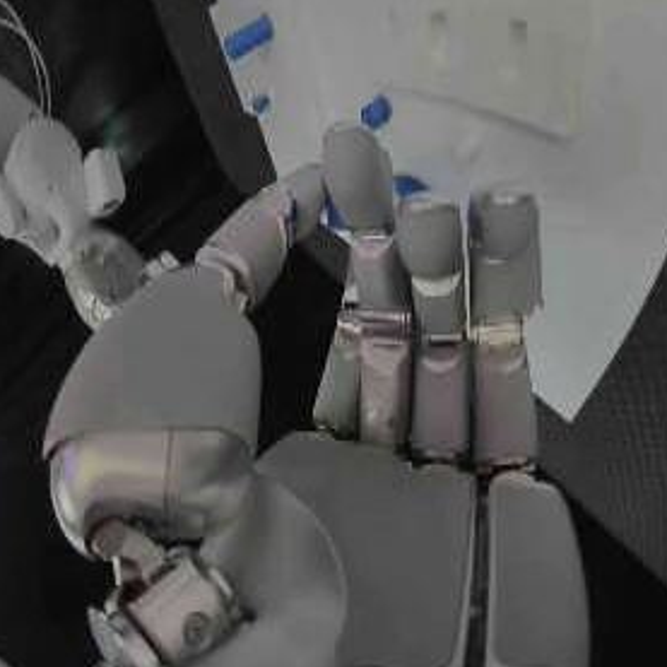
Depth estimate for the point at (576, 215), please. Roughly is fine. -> 0.13 metres.
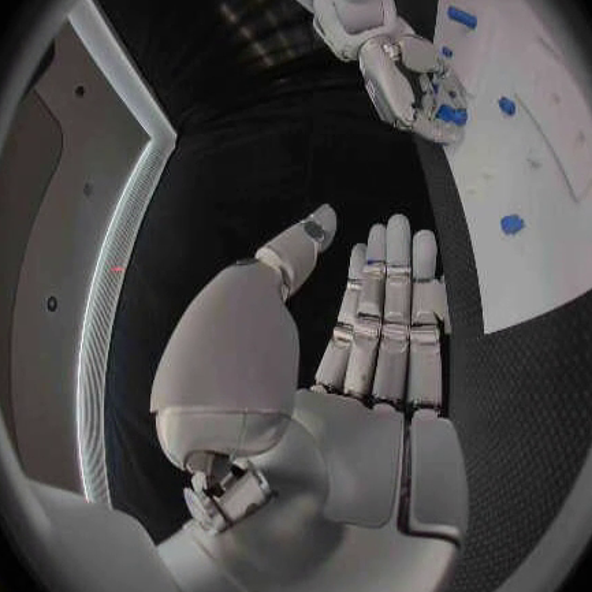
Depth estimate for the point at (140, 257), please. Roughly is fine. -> 0.93 metres.
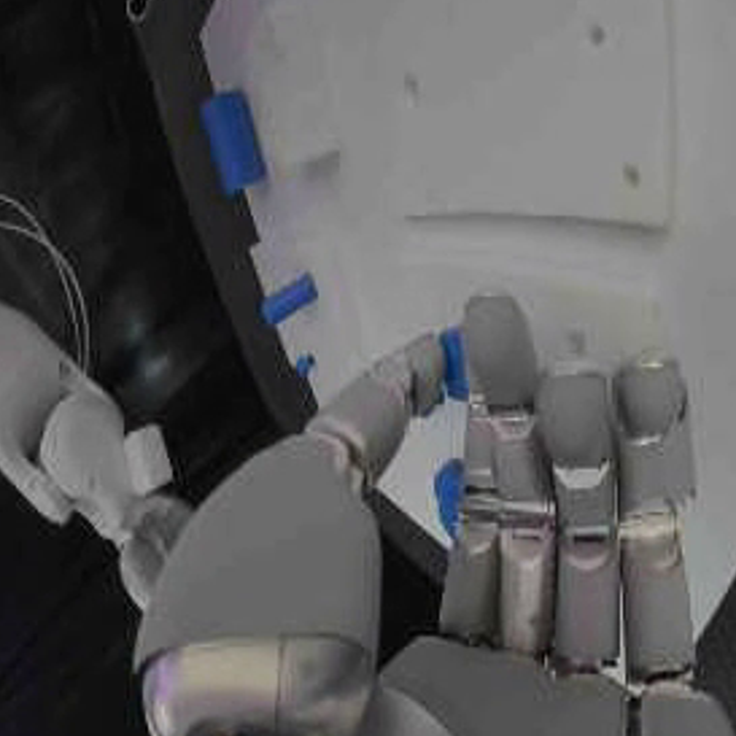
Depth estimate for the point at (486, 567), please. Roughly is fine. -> 0.10 metres.
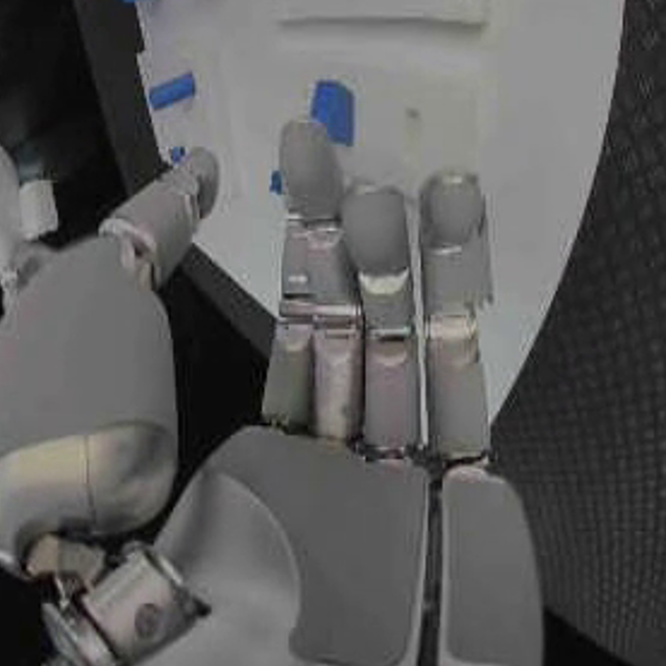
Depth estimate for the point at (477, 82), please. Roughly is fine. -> 0.11 metres.
